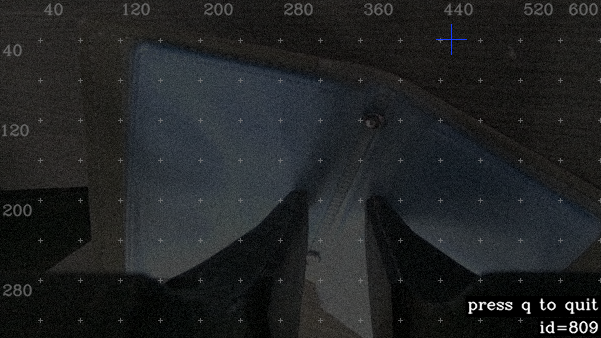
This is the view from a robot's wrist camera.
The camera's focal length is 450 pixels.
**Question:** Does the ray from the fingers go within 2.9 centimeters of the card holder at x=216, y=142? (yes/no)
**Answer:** No.

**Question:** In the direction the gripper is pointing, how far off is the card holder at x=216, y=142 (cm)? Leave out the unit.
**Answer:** 0.5

